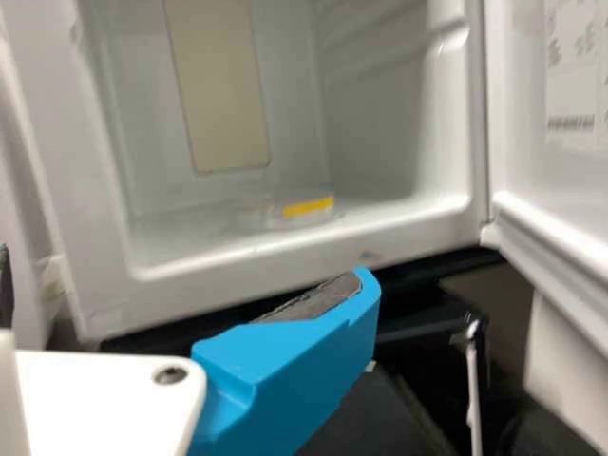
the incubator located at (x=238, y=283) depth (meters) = 0.275
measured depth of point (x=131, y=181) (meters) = 0.494
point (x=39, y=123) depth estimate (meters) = 0.220
